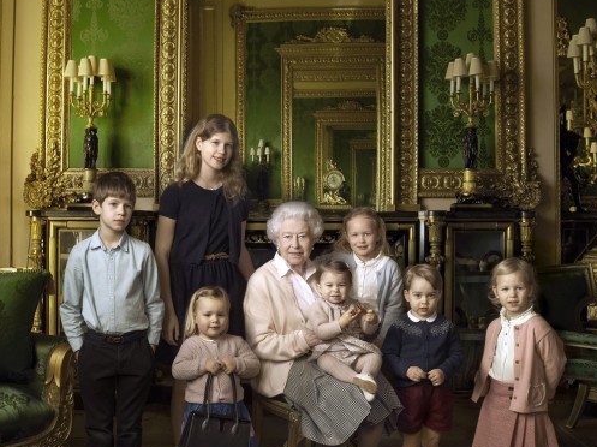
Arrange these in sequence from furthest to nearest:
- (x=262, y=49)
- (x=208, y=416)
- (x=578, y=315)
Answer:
(x=262, y=49) > (x=578, y=315) > (x=208, y=416)

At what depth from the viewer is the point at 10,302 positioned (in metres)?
3.23

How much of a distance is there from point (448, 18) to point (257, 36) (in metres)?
1.43

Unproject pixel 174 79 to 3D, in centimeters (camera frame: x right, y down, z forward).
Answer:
(-91, -106, 536)

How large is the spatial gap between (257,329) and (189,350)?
30cm

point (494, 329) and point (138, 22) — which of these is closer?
point (494, 329)

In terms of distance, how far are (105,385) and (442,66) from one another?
3.53 m

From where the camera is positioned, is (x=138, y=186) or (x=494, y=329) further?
(x=138, y=186)

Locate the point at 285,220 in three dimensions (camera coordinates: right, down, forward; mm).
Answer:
(-58, -13, 3176)

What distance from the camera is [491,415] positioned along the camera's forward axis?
309 centimetres

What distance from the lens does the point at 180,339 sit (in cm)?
357

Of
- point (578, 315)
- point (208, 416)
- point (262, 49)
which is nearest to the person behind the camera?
point (208, 416)

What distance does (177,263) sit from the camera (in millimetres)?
3494

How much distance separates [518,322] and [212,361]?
50.1 inches

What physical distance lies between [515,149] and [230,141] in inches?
109

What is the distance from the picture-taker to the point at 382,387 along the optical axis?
306 centimetres

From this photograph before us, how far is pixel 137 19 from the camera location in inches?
213

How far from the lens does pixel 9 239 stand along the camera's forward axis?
540cm

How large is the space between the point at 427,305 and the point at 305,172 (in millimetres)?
2210

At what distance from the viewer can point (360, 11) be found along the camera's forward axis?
535cm

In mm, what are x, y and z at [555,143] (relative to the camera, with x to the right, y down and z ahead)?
(1884, -587, 5419)

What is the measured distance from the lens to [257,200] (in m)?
5.20

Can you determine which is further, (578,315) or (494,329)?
(578,315)
